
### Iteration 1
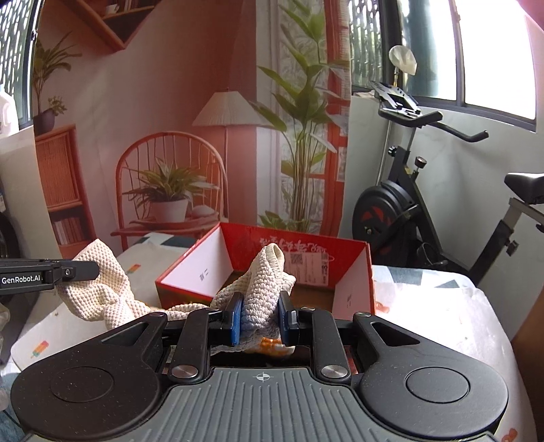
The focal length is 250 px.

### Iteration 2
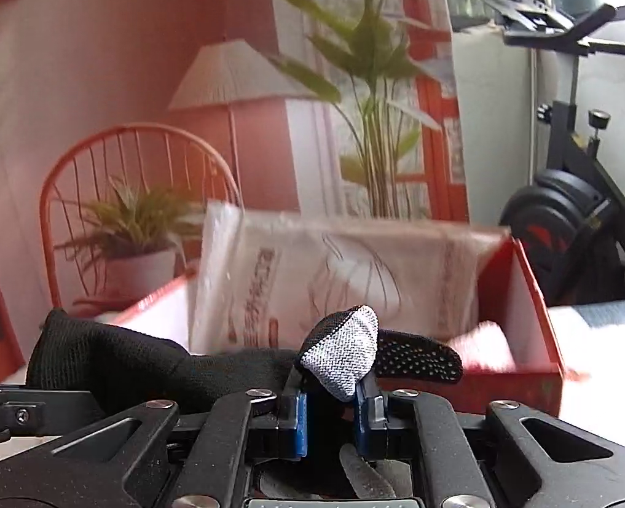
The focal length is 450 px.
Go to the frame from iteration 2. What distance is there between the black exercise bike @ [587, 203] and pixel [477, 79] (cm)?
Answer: 57.2 cm
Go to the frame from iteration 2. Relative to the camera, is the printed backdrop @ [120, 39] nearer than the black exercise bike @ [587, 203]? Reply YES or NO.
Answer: YES
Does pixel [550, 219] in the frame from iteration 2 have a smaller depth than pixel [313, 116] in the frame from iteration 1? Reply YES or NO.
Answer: NO
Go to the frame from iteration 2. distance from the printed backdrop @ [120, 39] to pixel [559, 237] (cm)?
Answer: 108.0 cm
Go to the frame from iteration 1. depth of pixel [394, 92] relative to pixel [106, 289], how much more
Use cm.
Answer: 70.4 cm
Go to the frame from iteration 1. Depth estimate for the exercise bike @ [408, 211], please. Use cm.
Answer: 94.5 cm
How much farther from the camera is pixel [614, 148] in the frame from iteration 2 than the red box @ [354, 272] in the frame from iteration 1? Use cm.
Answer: 64.5 cm
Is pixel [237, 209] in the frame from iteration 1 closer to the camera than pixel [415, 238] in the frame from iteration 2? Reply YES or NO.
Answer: NO
